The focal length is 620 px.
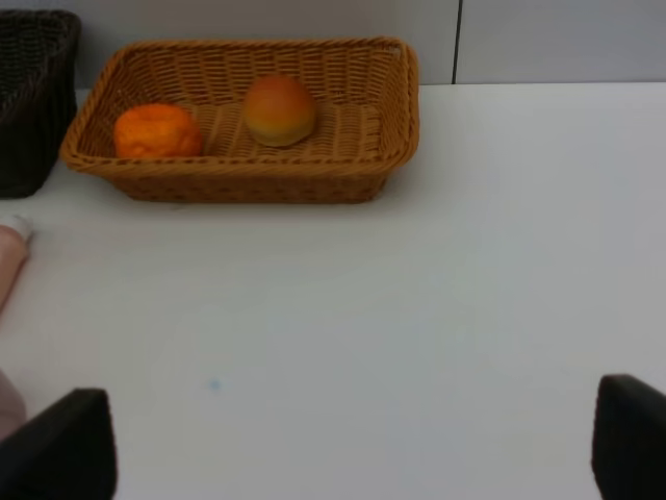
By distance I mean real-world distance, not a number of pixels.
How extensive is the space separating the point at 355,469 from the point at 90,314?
0.24m

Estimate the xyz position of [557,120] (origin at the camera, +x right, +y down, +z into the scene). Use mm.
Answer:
(216, -129, 603)

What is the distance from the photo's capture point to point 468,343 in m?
0.44

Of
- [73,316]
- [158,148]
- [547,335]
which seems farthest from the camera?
[158,148]

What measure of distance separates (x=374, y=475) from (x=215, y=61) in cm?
42.1

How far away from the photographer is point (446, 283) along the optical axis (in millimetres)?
476

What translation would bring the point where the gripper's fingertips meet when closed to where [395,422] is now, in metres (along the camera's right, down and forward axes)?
(0.037, 0.076, 0.282)

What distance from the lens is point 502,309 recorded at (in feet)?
1.50

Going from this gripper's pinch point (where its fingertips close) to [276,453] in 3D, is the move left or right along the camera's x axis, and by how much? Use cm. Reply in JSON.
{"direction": "left", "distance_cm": 3.9}

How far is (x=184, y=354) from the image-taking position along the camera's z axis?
448mm

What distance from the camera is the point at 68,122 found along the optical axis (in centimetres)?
60.0

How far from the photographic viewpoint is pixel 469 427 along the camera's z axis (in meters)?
0.40

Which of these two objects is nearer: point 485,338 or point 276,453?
point 276,453

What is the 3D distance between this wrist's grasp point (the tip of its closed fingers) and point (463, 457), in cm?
28.9

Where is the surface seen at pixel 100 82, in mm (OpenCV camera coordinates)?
(-209, -156, 572)

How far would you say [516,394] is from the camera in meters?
0.41

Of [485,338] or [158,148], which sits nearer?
[485,338]

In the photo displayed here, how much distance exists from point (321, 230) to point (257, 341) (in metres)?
0.12

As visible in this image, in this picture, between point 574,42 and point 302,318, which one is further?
point 574,42

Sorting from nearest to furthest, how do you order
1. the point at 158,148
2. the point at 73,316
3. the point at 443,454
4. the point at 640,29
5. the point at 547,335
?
the point at 443,454, the point at 547,335, the point at 73,316, the point at 158,148, the point at 640,29

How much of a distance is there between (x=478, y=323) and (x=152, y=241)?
27.5 centimetres

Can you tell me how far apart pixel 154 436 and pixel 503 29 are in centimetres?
47.9

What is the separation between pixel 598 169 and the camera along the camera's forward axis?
55.2cm

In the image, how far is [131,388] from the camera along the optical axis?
0.43 metres

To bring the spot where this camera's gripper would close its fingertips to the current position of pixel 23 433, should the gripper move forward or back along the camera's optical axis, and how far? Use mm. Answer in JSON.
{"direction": "back", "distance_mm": 23}

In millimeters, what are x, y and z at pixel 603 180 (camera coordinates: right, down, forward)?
(232, -64, 541)

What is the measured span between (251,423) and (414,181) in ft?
0.86
